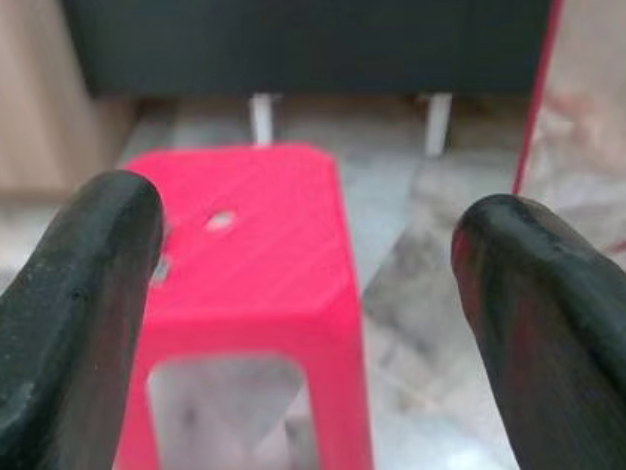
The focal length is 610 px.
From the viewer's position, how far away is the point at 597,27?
1.573ft

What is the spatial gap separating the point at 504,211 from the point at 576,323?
1.06 inches

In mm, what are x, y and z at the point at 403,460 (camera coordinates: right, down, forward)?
(128, 322, 898)

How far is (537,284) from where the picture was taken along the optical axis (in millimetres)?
80

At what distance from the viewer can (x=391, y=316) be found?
42.41 inches

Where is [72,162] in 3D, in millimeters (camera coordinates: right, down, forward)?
(-485, -145, 1168)

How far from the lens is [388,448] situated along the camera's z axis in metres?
0.909

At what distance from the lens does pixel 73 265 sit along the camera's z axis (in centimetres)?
7.0

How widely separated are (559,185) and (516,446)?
21.22 inches

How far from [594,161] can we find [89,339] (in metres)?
0.576

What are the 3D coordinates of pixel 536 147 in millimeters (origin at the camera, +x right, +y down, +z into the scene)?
(200, -79, 555)

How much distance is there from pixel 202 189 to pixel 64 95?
2.046 ft

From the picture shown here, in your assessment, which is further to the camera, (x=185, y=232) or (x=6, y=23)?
(x=6, y=23)

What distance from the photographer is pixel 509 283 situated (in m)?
0.087

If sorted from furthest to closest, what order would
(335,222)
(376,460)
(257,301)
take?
1. (376,460)
2. (335,222)
3. (257,301)

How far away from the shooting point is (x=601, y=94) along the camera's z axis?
517 millimetres

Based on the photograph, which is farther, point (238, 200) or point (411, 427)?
point (411, 427)

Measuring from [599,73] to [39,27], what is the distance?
3.002 feet

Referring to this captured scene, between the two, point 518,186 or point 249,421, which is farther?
point 249,421

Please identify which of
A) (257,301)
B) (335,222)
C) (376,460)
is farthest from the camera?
(376,460)

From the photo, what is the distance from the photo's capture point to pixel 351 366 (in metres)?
0.604

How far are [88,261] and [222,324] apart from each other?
479 millimetres

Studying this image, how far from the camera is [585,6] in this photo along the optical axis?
0.468m
